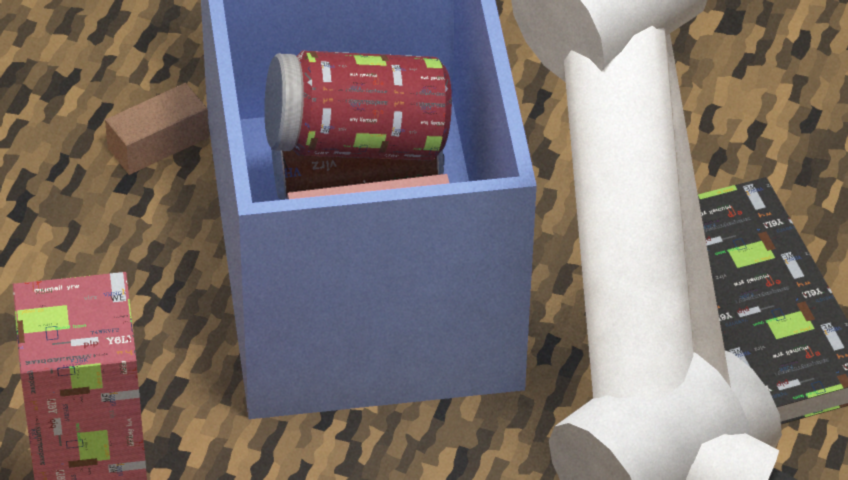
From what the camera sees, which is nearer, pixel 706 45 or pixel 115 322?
pixel 115 322

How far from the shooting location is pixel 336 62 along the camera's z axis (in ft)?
7.42

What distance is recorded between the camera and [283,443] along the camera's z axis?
2.28 metres

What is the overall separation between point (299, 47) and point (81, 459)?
1.467 feet

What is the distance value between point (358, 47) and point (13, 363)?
36.1 centimetres

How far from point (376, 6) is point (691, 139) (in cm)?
27.0

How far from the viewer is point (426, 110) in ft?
7.42

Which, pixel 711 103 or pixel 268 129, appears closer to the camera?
pixel 268 129

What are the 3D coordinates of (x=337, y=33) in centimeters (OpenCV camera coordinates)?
(-6.5, -15.6, 242.3)

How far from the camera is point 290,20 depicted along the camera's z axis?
2405 mm

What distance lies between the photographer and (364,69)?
7.418ft

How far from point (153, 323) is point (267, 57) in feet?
0.76

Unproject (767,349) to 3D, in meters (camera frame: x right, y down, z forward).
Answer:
(0.247, 0.079, 2.308)

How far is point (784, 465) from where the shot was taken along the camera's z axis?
2268 mm

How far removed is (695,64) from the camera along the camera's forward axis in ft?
8.29

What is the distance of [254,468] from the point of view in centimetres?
226.1

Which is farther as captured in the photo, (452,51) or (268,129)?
(452,51)
